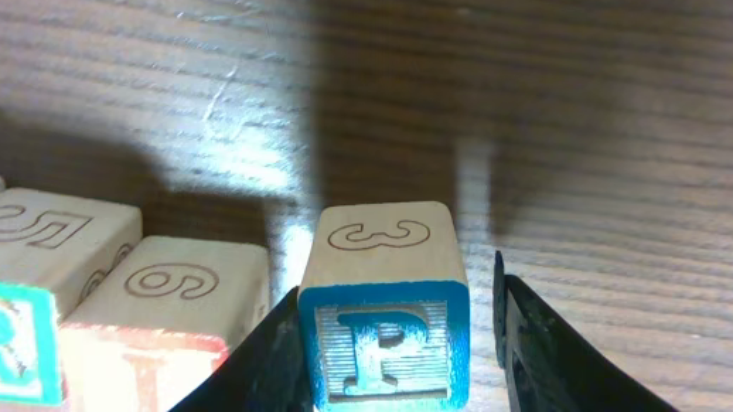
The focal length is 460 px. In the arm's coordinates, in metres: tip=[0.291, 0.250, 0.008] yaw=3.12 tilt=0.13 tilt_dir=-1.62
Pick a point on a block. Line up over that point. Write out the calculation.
Block: at (382, 300)
Going straight down, the gripper lands at: (395, 323)
Gap right in the image ≈ -0.002 m
Gap up in the image ≈ 0.015 m
Image right, in the arm's axes = (cos(yaw), sin(yaw)) = (cos(3.12), sin(3.12)) = (-1.000, 0.022)
Image up, in the arm's axes = (-sin(yaw), cos(yaw)) = (-0.022, -1.000)
Move = gap right * image right + gap up * image up = -0.002 * (-1.000, 0.022) + 0.015 * (-0.022, -1.000) = (0.002, -0.015) m
Goal = tip + move = (0.291, 0.250) + (0.002, -0.015) = (0.293, 0.235) m
Distance to move = sqrt(0.002^2 + (-0.015)^2) = 0.015 m
Lined up before moving (within 0.02 m)? 0.015 < 0.02, so yes
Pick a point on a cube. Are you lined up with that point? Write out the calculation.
Cube: at (176, 307)
Going straight down, the gripper lands at: (395, 323)
Gap right in the image ≈ -0.041 m
Gap up in the image ≈ 0.009 m
Image right, in the arm's axes = (cos(yaw), sin(yaw)) = (cos(3.12), sin(3.12)) = (-1.000, 0.022)
Image up, in the arm's axes = (-sin(yaw), cos(yaw)) = (-0.022, -1.000)
Move = gap right * image right + gap up * image up = -0.041 * (-1.000, 0.022) + 0.009 * (-0.022, -1.000) = (0.041, -0.010) m
Goal = tip + move = (0.291, 0.250) + (0.041, -0.010) = (0.332, 0.240) m
Distance to move = sqrt(0.041^2 + (-0.010)^2) = 0.042 m
Lined up (within 0.02 m)? 0.042 >= 0.02, so no
